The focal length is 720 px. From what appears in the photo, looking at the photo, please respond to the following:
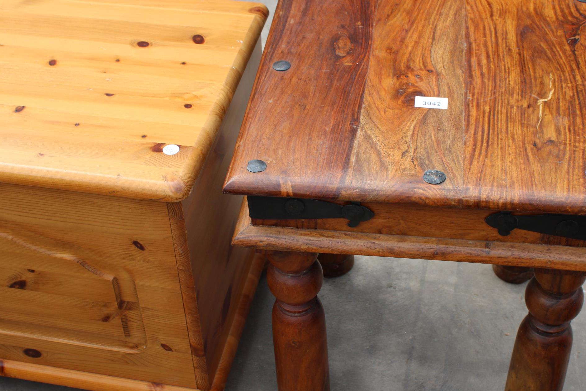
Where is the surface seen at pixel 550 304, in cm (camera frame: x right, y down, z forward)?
(40, 17, 110)

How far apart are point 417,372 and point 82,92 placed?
35.2 inches

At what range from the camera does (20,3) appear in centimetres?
148

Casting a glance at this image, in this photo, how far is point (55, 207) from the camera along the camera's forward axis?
3.76 ft

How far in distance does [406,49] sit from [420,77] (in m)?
0.09

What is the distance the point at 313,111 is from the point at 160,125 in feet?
0.81

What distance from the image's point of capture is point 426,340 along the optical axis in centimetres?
161

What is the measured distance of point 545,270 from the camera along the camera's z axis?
107 cm

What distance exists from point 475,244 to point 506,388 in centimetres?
41

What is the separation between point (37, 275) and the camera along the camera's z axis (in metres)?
1.26

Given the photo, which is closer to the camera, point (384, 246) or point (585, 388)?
point (384, 246)

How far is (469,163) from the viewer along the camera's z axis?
1.01m

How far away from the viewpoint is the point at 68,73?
4.20 ft

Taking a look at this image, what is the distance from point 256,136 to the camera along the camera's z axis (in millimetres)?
1085

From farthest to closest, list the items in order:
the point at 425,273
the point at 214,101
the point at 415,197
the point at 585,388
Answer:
the point at 425,273 → the point at 585,388 → the point at 214,101 → the point at 415,197

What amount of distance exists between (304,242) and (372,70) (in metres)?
0.34

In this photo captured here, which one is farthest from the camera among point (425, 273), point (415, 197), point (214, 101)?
point (425, 273)

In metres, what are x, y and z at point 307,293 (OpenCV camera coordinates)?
(0.02, 0.16, 1.17)

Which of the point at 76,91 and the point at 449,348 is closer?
the point at 76,91

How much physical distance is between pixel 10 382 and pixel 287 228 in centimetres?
84

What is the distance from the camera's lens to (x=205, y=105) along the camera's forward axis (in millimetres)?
1199

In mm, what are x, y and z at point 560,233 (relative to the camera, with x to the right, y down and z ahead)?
(375, 53, 997)

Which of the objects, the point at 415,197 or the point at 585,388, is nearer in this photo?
the point at 415,197
